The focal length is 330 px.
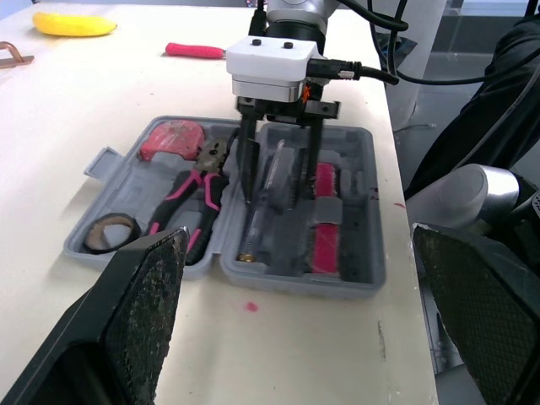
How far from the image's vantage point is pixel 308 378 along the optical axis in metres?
0.194

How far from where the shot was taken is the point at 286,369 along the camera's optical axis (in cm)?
19.7

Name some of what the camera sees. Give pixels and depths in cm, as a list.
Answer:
- tool case (304,278): 22.1 cm

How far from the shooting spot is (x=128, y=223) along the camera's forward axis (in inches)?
10.25

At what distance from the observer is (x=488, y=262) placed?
0.070 m

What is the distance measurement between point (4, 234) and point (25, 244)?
2.6cm

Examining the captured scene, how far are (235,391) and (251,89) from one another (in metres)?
0.173

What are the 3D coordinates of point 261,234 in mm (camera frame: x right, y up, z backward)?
(-9, -21, -258)

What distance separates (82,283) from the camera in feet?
0.762

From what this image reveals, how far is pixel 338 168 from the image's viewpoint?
309mm

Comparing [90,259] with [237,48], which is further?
[90,259]

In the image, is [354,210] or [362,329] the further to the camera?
[354,210]

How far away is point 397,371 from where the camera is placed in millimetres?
197

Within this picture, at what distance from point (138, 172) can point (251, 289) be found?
0.162 metres

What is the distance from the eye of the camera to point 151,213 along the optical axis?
274mm

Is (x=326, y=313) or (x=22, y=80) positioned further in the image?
(x=22, y=80)

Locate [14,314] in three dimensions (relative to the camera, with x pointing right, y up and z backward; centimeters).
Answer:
(-17.5, -7.1, -22.1)

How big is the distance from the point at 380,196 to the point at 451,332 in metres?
0.223
